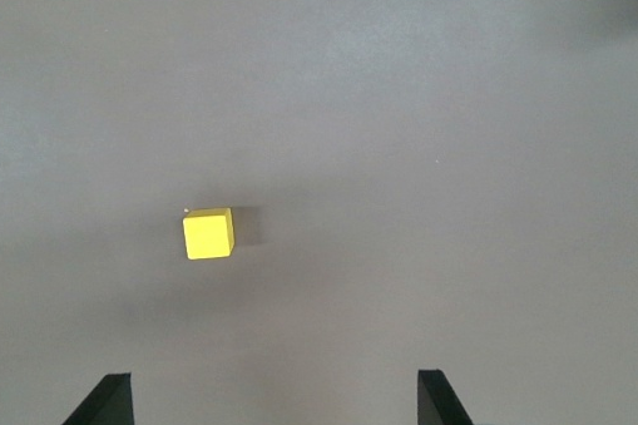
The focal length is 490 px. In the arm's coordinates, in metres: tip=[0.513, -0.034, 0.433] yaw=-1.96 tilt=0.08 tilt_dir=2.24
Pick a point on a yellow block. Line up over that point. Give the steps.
Yellow block: at (208, 233)
Where the gripper would land: (308, 188)
Offset right in the picture ≈ -0.113 m
Offset up in the picture ≈ -0.043 m
Picture right, in the arm's axes = (cos(yaw), sin(yaw)) = (cos(-1.96), sin(-1.96)) = (-0.379, -0.925)
Picture up, in the arm's axes = (-sin(yaw), cos(yaw)) = (0.925, -0.379)
Move = offset right * picture right + offset up * picture up = -0.113 * (-0.379, -0.925) + (-0.043) * (0.925, -0.379) = (0.003, 0.121) m
New position = tip + move = (0.513, -0.034) + (0.003, 0.121) = (0.516, 0.087) m
Distance to move = sqrt(0.003^2 + 0.121^2) = 0.121 m
Lined up before moving (within 0.02 m)? 0.121 >= 0.02, so no
